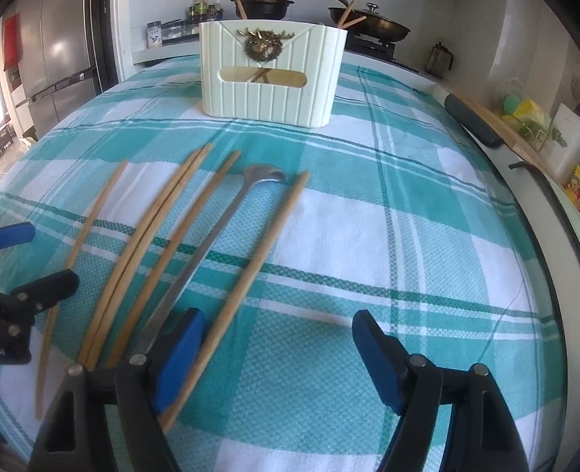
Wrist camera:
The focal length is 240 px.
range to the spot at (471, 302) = 13.9cm
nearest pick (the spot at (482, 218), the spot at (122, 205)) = the spot at (122, 205)
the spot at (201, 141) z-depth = 21.8cm
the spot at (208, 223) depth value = 15.4cm
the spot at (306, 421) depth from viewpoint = 8.8cm
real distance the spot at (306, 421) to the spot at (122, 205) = 19.2cm
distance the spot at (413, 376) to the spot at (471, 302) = 12.2cm
